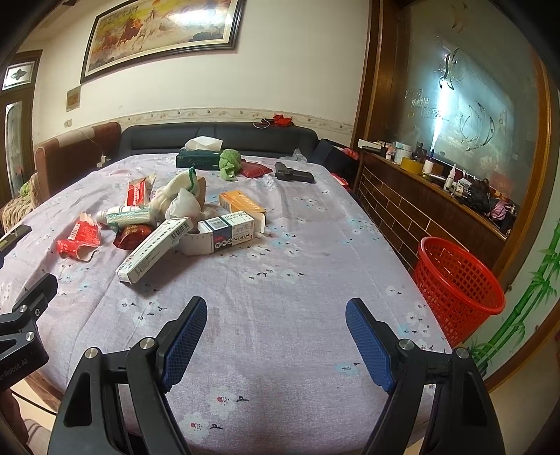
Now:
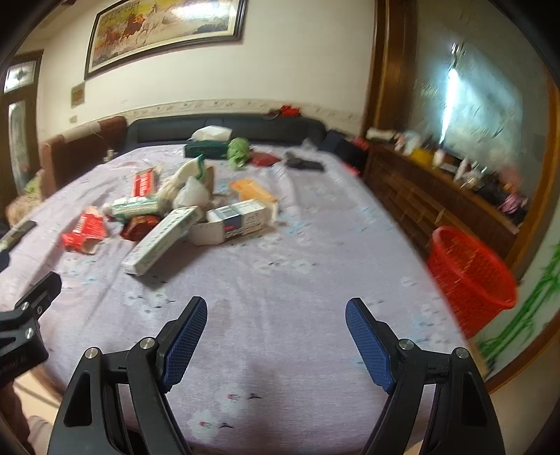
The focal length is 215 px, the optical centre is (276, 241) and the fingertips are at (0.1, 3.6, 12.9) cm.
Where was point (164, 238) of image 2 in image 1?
[157, 247]
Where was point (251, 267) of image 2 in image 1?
[240, 277]
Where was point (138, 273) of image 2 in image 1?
[131, 281]
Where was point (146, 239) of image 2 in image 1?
[139, 248]
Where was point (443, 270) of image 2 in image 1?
[429, 278]
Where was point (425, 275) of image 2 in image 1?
[411, 283]
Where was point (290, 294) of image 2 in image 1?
[277, 303]
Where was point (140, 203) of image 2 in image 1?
[133, 213]
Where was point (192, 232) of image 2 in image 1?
[183, 243]
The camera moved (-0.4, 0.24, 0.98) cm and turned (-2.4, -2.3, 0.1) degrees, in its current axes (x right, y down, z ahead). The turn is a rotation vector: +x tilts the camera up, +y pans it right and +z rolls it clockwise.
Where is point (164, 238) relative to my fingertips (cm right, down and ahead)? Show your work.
Match in image 1: (157, 247)
Lens distortion: too large to triangulate
Depth by eye ≈ 21.1 cm
Right of the camera ≈ -12.1 cm
Down from the camera ≈ -0.4 cm
From the fingertips = (right, down, depth) − fingertips = (-12.1, -0.4, 21.1) − (0.1, 3.6, 12.9) = (-12.2, -4.0, 8.2) cm
Between the fingers? no
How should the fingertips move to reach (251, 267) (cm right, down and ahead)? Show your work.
Match in image 1: (240, 277)
Lens distortion: small
Without the rotation = (240, 277) rotated by (2.4, 2.3, -0.1) degrees = (249, 268)
Shift in x = 249 − 251 = -2 px, too small to triangulate
Depth by eye ≈ 24.9 cm
Right of the camera = (x − centre x) × depth ÷ focal length = (251 − 276) × 24.9 ÷ 215 = -2.9 cm
Down from the camera = (y − centre y) × depth ÷ focal length = (267 − 241) × 24.9 ÷ 215 = 3.0 cm
From the fingertips = (right, down, depth) − fingertips = (-2.9, 3.0, 24.9) − (0.1, 3.6, 12.9) = (-3.0, -0.6, 12.0) cm
Between the fingers? no
